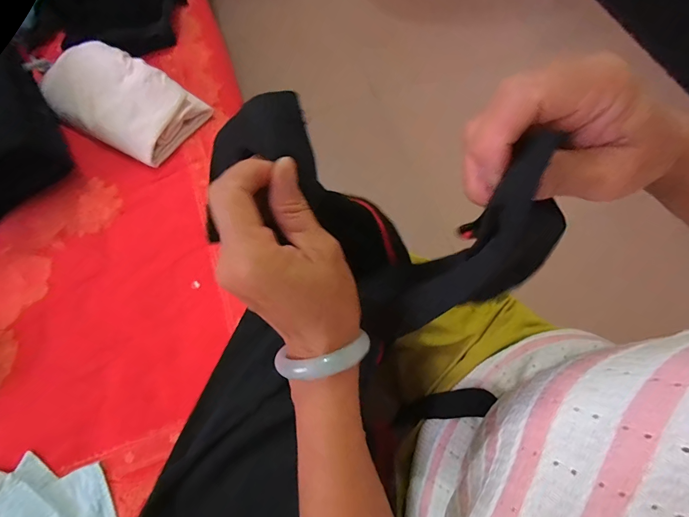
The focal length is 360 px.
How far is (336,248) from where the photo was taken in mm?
217

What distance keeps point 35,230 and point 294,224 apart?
49.2 centimetres

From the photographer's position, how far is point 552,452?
0.205 m

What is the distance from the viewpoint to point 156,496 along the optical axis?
350 mm

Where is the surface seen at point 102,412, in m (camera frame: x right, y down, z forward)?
(-0.271, 0.173, 0.406)

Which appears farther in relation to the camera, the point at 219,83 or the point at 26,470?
the point at 219,83

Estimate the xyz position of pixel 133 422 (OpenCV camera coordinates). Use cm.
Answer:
(-23.3, 18.1, 40.2)

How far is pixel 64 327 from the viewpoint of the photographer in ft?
1.479

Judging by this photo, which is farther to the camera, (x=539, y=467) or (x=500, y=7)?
(x=500, y=7)

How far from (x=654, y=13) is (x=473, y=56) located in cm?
53.3

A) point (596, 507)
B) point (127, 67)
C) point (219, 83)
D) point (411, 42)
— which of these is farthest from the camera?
point (411, 42)

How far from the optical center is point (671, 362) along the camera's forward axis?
196 mm

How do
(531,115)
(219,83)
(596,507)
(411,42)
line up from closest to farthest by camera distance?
(531,115) < (596,507) < (219,83) < (411,42)

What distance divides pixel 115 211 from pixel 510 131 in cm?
52.9

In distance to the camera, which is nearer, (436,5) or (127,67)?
(127,67)

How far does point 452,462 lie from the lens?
356 millimetres

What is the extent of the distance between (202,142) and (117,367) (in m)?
0.326

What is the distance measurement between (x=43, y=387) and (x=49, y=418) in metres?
0.038

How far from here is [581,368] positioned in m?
0.229

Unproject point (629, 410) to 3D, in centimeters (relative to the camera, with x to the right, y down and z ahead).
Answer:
(15.0, 8.0, 19.1)

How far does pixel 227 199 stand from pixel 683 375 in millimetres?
250

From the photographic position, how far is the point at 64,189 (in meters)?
0.521

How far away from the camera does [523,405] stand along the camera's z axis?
23.8 centimetres
